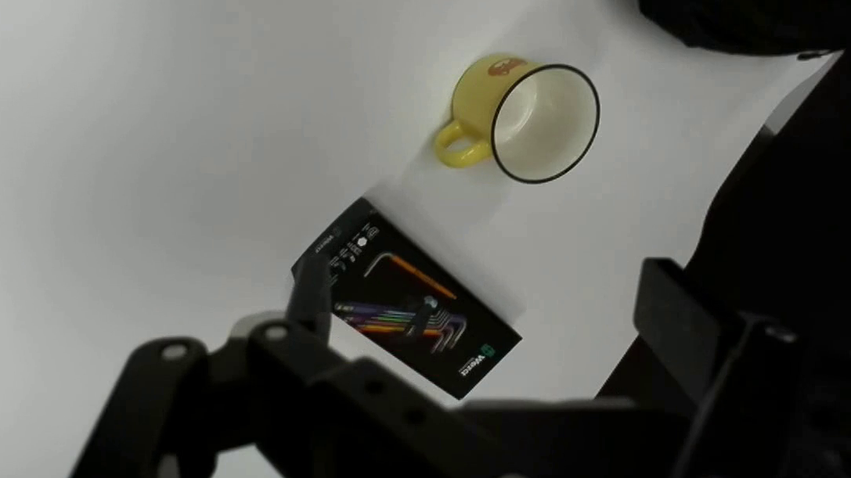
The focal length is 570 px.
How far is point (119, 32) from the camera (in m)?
0.40
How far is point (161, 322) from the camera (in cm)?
50.5
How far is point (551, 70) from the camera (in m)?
0.46
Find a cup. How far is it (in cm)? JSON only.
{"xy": [524, 106], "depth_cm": 52.6}
